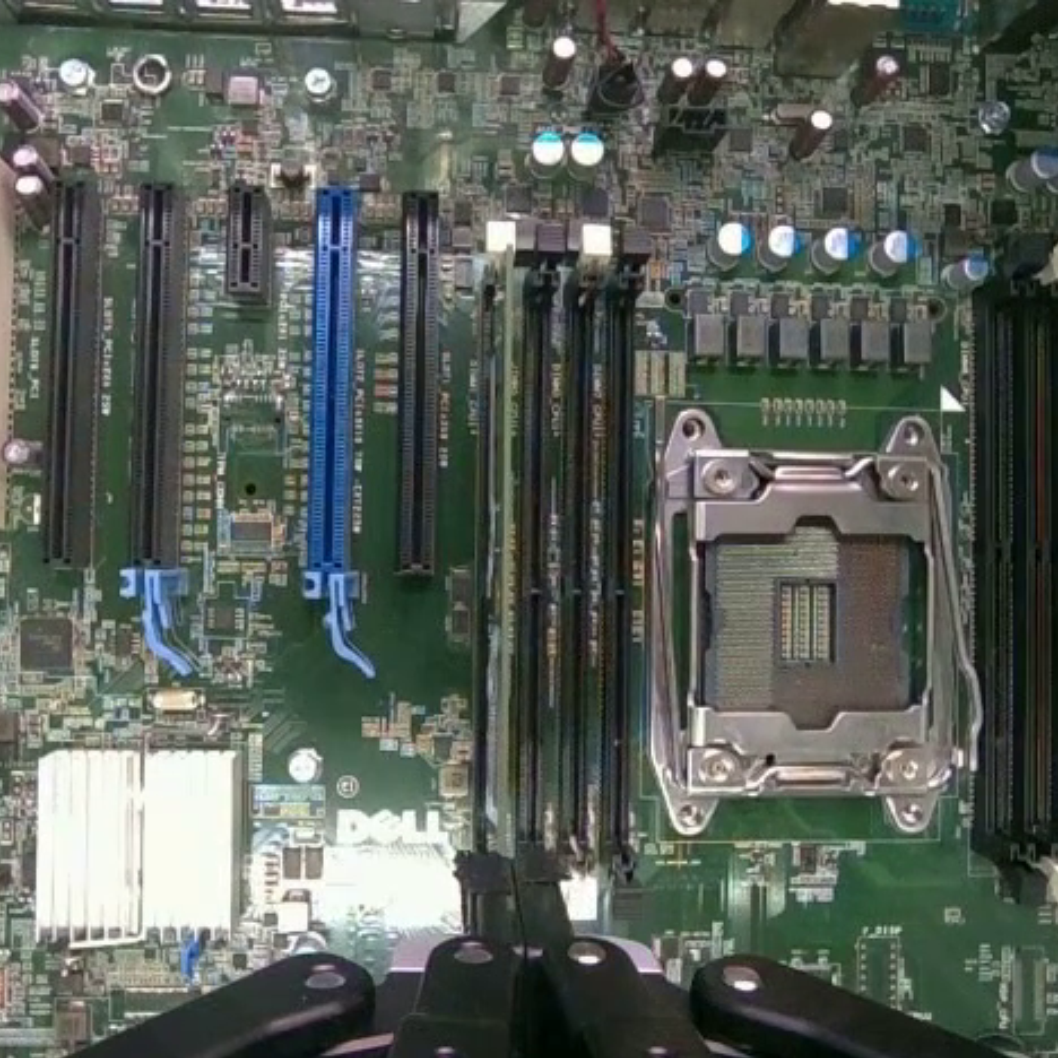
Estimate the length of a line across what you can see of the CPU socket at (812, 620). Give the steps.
Real size ≈ 8.2 cm
Opposite edges: (811, 456), (815, 795)
Size in the image = sqrt((815 - 811)^2 + (795 - 456)^2) = 339 px
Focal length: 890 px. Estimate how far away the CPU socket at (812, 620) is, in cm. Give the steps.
Distance from the camera = focal length * real size / size in the image = 890 * 8.2 / 339 = 21.5 cm
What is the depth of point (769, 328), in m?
0.220
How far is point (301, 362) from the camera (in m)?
0.215
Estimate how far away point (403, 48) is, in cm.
21.9
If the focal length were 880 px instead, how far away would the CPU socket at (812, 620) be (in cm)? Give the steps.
Distance from the camera = focal length * real size / size in the image = 880 * 8.2 / 339 = 21.3 cm
